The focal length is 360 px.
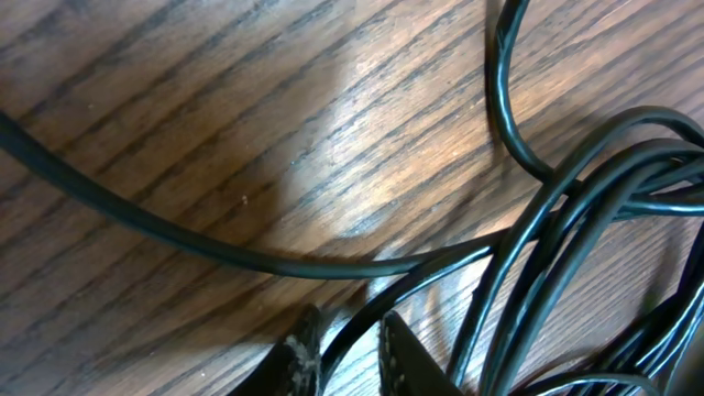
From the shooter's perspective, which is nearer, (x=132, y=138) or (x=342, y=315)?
(x=132, y=138)

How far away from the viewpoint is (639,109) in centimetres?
9.4

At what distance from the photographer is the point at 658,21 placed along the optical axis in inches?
4.08

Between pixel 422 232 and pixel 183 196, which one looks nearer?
pixel 183 196

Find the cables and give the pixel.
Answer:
(276,264)

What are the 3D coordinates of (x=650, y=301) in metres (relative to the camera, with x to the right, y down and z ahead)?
(0.134, 0.046, 0.159)

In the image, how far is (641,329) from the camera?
15.9 centimetres

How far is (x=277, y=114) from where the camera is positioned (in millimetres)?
75

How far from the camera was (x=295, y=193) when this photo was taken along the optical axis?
0.269ft

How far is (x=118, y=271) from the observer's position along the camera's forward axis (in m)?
0.074

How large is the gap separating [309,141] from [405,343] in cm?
4.7

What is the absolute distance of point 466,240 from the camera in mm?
106

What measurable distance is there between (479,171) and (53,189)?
96 millimetres

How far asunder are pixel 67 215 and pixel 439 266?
8.5 cm

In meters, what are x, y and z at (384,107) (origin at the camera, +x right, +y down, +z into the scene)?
(0.007, -0.021, 0.083)

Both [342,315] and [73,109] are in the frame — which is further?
[342,315]

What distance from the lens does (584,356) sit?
15.5 cm

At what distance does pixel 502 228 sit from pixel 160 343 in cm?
9.8
